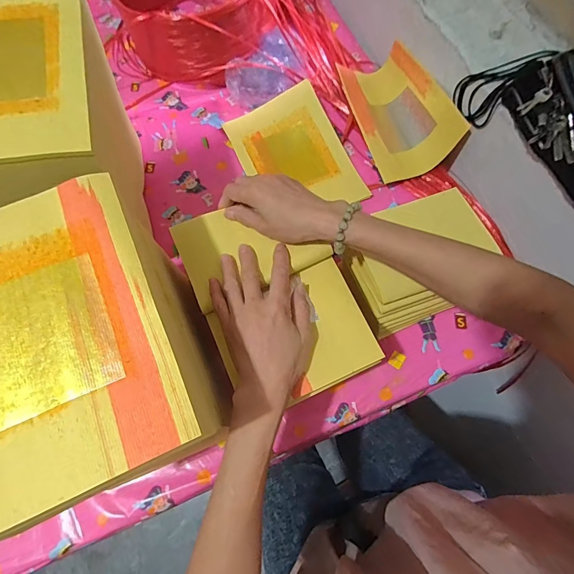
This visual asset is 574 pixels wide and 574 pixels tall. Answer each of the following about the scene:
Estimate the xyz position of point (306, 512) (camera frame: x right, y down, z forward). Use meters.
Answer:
(0.031, 0.357, 0.576)

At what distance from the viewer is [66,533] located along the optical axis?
16.74 inches

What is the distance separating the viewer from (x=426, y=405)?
1029 mm

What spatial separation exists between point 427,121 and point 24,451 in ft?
2.08

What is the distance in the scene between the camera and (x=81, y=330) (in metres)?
0.26

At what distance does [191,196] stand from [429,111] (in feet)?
1.32

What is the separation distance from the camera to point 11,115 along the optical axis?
31.3 centimetres

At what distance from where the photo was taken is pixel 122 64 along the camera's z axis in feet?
2.21

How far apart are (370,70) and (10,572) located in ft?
2.93

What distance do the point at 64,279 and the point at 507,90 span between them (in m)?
0.53

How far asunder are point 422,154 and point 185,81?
436 mm

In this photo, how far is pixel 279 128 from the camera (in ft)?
2.00

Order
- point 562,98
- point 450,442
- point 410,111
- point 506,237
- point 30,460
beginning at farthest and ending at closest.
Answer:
point 450,442 > point 410,111 > point 506,237 > point 562,98 > point 30,460

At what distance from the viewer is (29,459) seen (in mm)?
229

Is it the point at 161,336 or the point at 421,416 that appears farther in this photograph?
the point at 421,416

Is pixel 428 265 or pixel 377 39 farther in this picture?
pixel 377 39

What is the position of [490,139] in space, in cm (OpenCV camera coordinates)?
(28.0, -20.2, 50.0)

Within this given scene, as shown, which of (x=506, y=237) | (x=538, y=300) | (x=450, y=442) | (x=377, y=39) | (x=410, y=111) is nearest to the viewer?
(x=538, y=300)

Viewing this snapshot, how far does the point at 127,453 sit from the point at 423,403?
0.98 m

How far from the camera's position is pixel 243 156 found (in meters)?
0.60

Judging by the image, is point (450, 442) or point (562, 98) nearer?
point (562, 98)

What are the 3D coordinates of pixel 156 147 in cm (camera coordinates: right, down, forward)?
(-22.0, -23.5, 61.2)

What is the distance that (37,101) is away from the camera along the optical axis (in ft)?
1.06
